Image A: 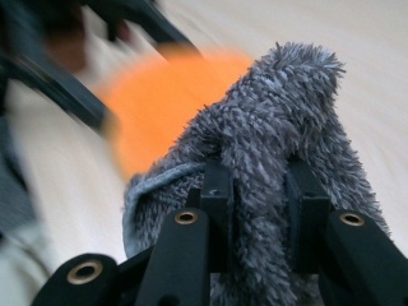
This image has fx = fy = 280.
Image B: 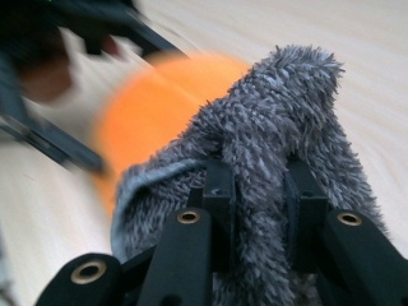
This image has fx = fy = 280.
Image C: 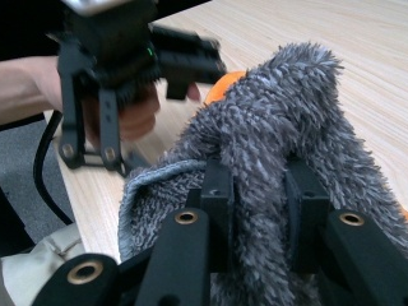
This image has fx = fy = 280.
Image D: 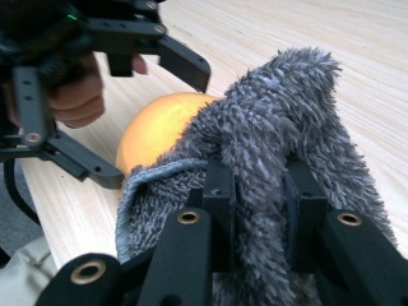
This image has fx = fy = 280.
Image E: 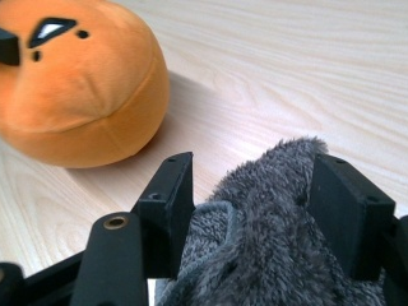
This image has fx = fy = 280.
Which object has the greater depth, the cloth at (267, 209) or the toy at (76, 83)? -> It's the toy.
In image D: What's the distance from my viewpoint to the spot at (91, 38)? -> The depth is 0.174 metres.
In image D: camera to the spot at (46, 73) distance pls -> 0.161 metres.
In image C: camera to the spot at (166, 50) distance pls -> Around 0.201 metres.
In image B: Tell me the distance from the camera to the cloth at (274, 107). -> Estimated at 0.083 metres.
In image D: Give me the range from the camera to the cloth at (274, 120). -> About 0.080 metres.
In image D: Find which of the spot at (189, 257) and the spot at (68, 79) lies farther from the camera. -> The more distant is the spot at (68, 79).
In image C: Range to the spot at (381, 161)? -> Close to 0.230 metres.
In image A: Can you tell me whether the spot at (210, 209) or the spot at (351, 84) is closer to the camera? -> That's the spot at (210, 209).
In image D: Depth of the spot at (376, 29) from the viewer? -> Roughly 0.347 metres.
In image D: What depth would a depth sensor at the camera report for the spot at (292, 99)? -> The spot at (292, 99) sits about 0.082 metres away.
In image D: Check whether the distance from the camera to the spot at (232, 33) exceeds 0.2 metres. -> yes
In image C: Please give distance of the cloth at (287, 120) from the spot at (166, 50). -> Estimated: 0.145 metres.
